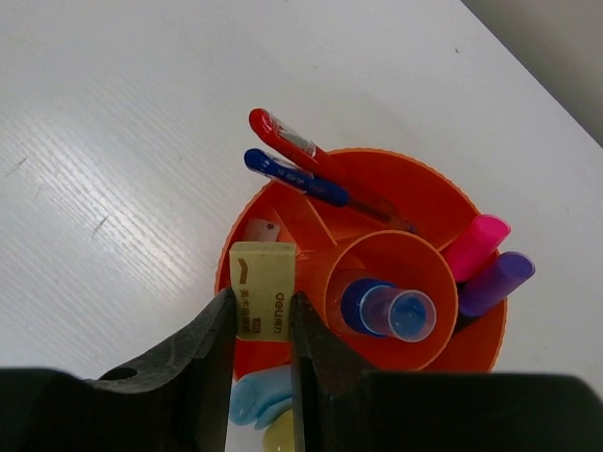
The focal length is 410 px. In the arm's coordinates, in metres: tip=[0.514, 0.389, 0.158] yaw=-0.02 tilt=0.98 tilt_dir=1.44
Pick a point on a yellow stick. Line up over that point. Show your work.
Yellow stick: pixel (278, 436)
Where the gripper would land: (262, 299)
Offset right in the image ≈ 0.009 m
Offset up in the image ≈ -0.054 m
Image right, in the arm's axes = (cos(yaw), sin(yaw)) = (cos(-0.02), sin(-0.02)) = (1.000, -0.020)
Image up, in the arm's axes = (-sin(yaw), cos(yaw)) = (0.020, 1.000)
Move = offset right * image right + offset up * image up = 0.009 * (1.000, -0.020) + (-0.054) * (0.020, 1.000) = (0.008, -0.054) m
Target = tip + move = (0.514, 0.389) + (0.008, -0.054) = (0.522, 0.335) m
Length of the move = sqrt(0.008^2 + (-0.054)^2) = 0.055 m
Already lined up (within 0.02 m)? 0.055 >= 0.02, so no
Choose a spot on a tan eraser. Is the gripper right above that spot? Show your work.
Tan eraser: pixel (262, 273)
Where the gripper would land: (262, 299)
Offset right in the image ≈ -0.002 m
Offset up in the image ≈ 0.009 m
Image right, in the arm's axes = (cos(yaw), sin(yaw)) = (cos(-0.02), sin(-0.02)) = (1.000, -0.020)
Image up, in the arm's axes = (-sin(yaw), cos(yaw)) = (0.020, 1.000)
Move = offset right * image right + offset up * image up = -0.002 * (1.000, -0.020) + 0.009 * (0.020, 1.000) = (-0.002, 0.009) m
Target = tip + move = (0.514, 0.389) + (-0.002, 0.009) = (0.512, 0.398) m
Length of the move = sqrt((-0.002)^2 + 0.009^2) = 0.009 m
Lined up (within 0.02 m)? 0.009 < 0.02, so yes
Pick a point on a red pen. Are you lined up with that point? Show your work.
Red pen: pixel (292, 140)
Where the gripper would land: (262, 299)
Offset right in the image ≈ 0.012 m
Offset up in the image ≈ 0.063 m
Image right, in the arm's axes = (cos(yaw), sin(yaw)) = (cos(-0.02), sin(-0.02)) = (1.000, -0.020)
Image up, in the arm's axes = (-sin(yaw), cos(yaw)) = (0.020, 1.000)
Move = offset right * image right + offset up * image up = 0.012 * (1.000, -0.020) + 0.063 * (0.020, 1.000) = (0.013, 0.063) m
Target = tip + move = (0.514, 0.389) + (0.013, 0.063) = (0.527, 0.452) m
Length of the move = sqrt(0.013^2 + 0.063^2) = 0.064 m
Lined up (within 0.02 m)? 0.064 >= 0.02, so no
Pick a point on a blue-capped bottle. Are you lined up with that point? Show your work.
Blue-capped bottle: pixel (388, 310)
Where the gripper would land: (262, 299)
Offset right in the image ≈ 0.039 m
Offset up in the image ≈ -0.003 m
Image right, in the arm's axes = (cos(yaw), sin(yaw)) = (cos(-0.02), sin(-0.02)) = (1.000, -0.020)
Image up, in the arm's axes = (-sin(yaw), cos(yaw)) = (0.020, 1.000)
Move = offset right * image right + offset up * image up = 0.039 * (1.000, -0.020) + (-0.003) * (0.020, 1.000) = (0.039, -0.004) m
Target = tip + move = (0.514, 0.389) + (0.039, -0.004) = (0.553, 0.385) m
Length of the move = sqrt(0.039^2 + (-0.004)^2) = 0.039 m
Lined up (within 0.02 m)? 0.039 >= 0.02, so no
